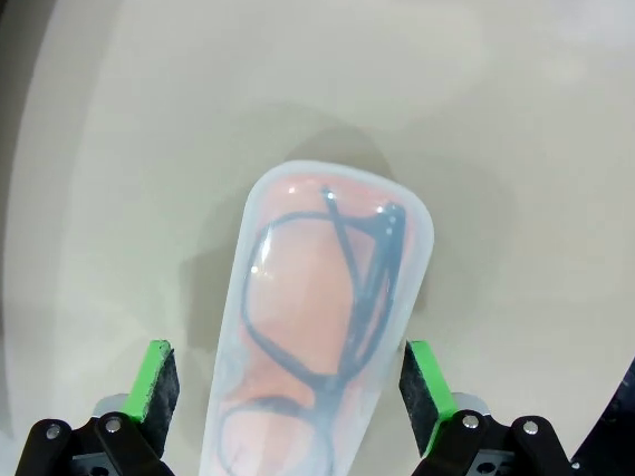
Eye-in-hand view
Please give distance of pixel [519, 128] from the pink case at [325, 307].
Approx. 10.1 cm
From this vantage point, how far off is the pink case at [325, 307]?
Approx. 14.7 cm
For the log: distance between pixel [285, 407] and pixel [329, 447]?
Approx. 3.1 cm
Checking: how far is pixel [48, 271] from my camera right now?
Approx. 15.2 cm
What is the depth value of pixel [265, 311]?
Approx. 14.9 cm
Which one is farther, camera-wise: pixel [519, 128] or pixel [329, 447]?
Pixel [329, 447]
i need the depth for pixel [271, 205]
Approx. 14.2 cm
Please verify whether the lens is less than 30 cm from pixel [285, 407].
Yes
